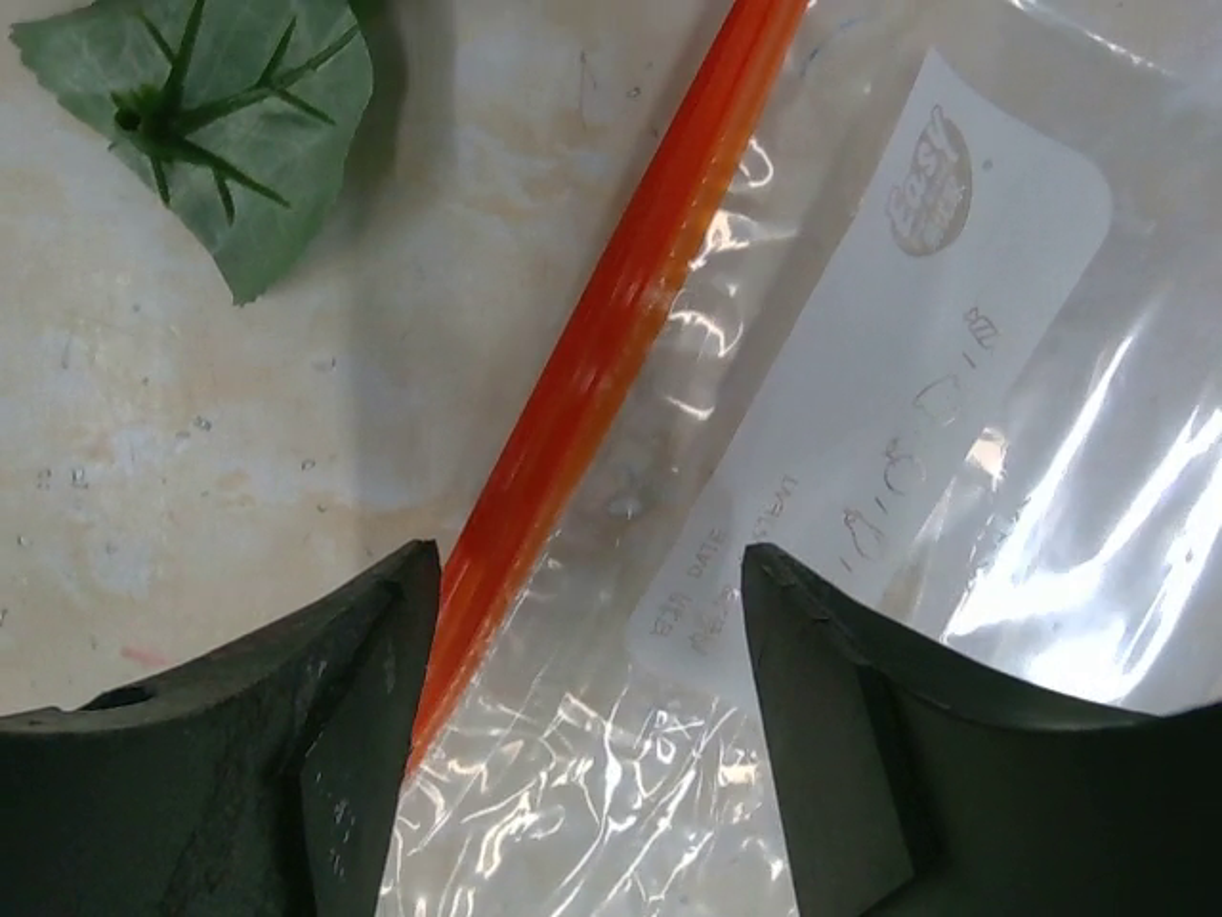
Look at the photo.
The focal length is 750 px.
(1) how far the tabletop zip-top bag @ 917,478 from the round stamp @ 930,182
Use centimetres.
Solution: It's about 6.4 cm.
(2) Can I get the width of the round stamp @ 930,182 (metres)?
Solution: Best guess: 0.015 m.
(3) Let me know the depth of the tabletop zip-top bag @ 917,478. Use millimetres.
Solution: It's about 169 mm away.
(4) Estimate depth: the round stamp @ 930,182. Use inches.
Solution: The depth is 6.0 in.
